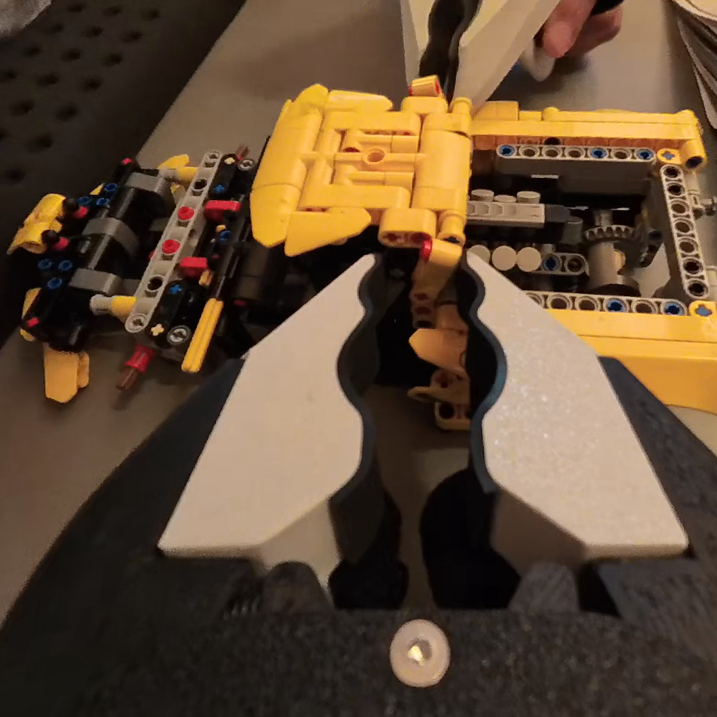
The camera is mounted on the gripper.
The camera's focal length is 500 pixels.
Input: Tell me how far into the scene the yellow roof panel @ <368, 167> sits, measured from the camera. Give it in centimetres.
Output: 14.1 cm
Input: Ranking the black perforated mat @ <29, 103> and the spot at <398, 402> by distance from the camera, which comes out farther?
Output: the black perforated mat @ <29, 103>
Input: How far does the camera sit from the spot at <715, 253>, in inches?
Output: 7.2 in
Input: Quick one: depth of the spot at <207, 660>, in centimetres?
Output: 5.5 cm
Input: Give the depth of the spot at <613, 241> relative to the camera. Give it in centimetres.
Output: 16.0 cm
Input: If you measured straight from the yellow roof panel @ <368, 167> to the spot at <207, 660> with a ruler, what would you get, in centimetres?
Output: 12.3 cm
